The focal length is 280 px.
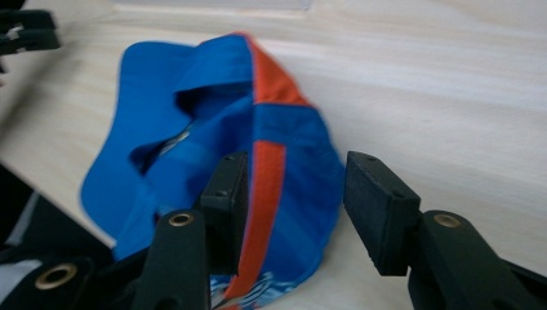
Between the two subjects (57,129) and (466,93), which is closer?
(466,93)

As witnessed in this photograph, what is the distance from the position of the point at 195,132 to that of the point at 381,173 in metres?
0.154

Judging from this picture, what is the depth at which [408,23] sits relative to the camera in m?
0.190

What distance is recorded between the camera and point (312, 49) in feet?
0.711

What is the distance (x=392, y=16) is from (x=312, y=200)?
0.466ft

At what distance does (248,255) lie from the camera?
0.124 m

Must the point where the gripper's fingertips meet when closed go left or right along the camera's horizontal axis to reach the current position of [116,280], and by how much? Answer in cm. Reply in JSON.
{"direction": "left", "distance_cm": 4.4}

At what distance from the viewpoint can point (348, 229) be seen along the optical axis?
170 millimetres

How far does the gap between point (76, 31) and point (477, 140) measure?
1.595 feet

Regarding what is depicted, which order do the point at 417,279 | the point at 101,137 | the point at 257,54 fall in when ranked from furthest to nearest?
the point at 101,137 > the point at 257,54 > the point at 417,279

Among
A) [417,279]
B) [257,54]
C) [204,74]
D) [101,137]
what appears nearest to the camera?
[417,279]

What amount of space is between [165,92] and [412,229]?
24.9cm

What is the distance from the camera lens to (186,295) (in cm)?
4.7

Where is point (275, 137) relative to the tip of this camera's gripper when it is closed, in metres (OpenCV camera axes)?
(-0.008, -0.015, 0.026)

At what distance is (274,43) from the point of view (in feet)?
0.768

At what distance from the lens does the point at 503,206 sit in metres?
0.142

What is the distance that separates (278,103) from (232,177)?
0.070 m

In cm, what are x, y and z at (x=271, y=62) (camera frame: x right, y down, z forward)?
(-0.1, -5.2, 15.7)

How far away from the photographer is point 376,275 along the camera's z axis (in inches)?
6.19

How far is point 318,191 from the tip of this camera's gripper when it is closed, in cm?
5.9

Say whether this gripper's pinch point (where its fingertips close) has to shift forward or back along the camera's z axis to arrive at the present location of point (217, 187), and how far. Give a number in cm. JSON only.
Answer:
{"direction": "back", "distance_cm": 3.6}

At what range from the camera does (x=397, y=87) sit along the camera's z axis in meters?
0.181

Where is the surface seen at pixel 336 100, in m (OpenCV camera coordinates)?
(0.044, -0.038, 0.197)

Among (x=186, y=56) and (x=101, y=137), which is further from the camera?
(x=101, y=137)

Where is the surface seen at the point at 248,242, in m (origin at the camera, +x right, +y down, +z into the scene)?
(-0.010, 0.037, 0.119)

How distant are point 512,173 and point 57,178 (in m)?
0.408

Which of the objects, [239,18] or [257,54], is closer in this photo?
[257,54]
